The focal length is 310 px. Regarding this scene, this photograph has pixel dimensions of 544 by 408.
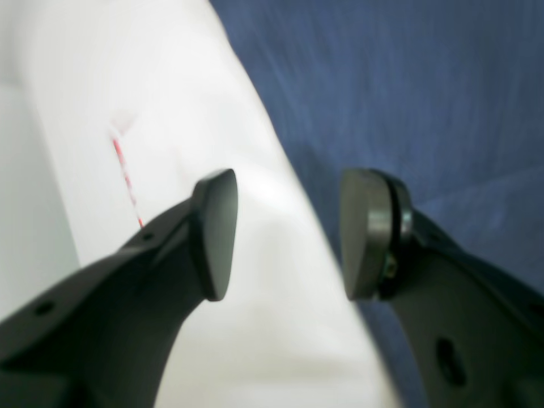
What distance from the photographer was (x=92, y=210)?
0.38 metres

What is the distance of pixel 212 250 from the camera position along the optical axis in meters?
0.10

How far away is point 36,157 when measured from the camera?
523mm

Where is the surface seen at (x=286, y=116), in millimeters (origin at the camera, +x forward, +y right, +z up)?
(194, 10, 55)

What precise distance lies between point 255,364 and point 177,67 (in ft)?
0.79

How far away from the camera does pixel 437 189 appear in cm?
14.0

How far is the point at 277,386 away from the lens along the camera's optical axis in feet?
0.68

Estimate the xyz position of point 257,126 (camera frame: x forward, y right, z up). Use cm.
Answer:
(20.9, -0.9, 5.2)

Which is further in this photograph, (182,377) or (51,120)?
(51,120)

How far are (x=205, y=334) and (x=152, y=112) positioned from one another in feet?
0.66

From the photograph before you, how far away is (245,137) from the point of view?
8.53 inches

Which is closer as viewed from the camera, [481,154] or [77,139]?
[481,154]

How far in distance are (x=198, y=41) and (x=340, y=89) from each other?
13.6 cm

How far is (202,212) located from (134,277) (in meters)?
0.03

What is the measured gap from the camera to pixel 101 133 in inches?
14.06

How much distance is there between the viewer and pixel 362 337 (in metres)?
0.17

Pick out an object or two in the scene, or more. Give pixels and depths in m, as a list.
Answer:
- t-shirt (466, 113): 0.131 m
- white table (69, 85): 0.410 m

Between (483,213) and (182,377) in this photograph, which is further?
(182,377)
